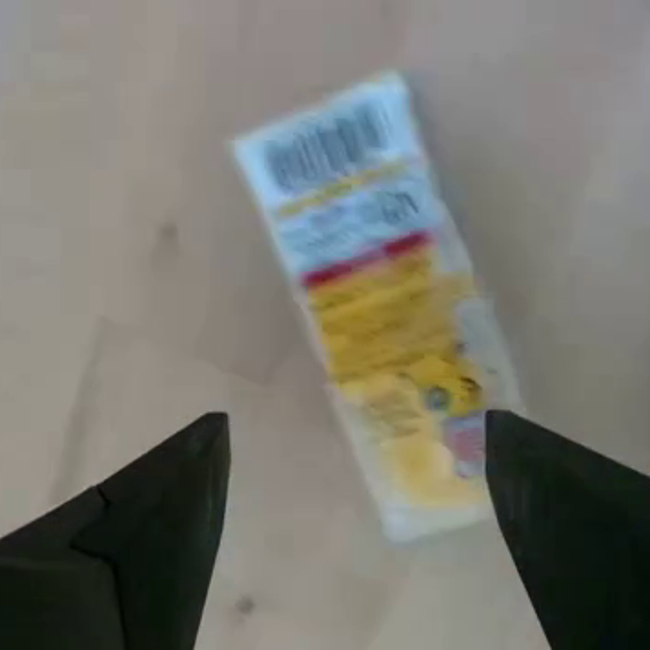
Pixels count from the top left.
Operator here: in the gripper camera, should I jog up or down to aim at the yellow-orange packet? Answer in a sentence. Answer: Seen from the hand camera, aiming at the yellow-orange packet calls for a shift up.
